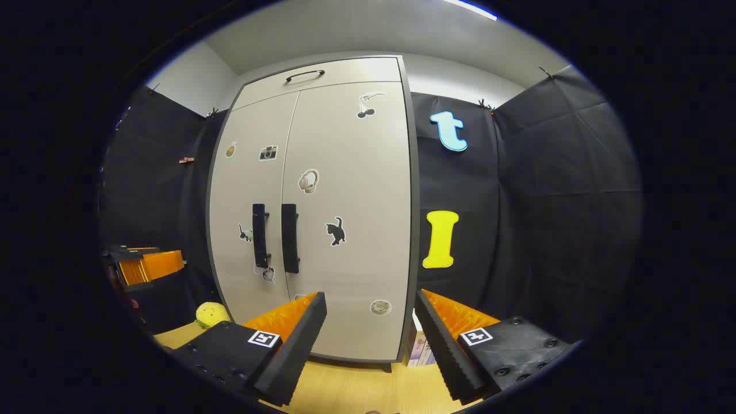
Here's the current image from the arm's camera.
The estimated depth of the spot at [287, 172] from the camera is 34.4 cm.
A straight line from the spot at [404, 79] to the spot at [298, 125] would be 27.8 cm long.
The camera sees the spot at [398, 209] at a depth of 32.7 cm.
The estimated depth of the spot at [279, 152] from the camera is 34.5 cm.
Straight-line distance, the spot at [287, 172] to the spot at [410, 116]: 28.3 cm.
